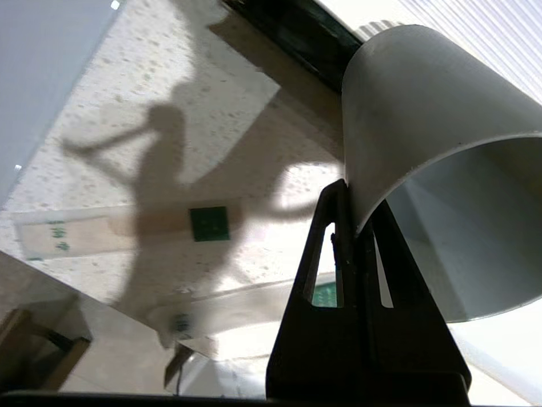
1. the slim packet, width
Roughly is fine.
35 mm.
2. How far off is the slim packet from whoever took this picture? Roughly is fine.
293 mm.
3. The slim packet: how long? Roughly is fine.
172 mm.
